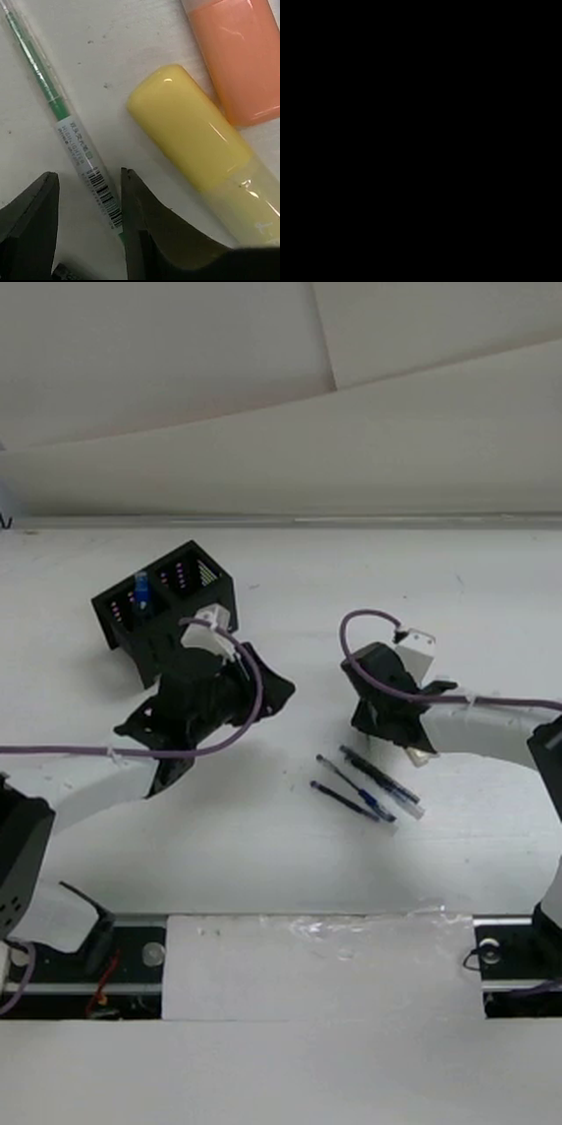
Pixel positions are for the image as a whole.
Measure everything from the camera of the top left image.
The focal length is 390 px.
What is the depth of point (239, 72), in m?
0.117
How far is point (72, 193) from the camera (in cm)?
15.7
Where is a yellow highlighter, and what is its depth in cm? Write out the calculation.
Pixel: (204, 145)
Endpoints: (198, 193), (252, 148)
Span in pixels = √((252 - 198)² + (193 - 148)²) = 70 px
Physical span ≈ 2.3 cm
Distance from the camera = focal length × physical span / span in pixels = 390 × 2.3 / 70 = 12.8 cm
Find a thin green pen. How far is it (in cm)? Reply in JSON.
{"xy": [44, 86], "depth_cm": 15.1}
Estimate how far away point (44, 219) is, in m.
0.109
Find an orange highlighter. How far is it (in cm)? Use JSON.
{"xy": [229, 19], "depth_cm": 11.5}
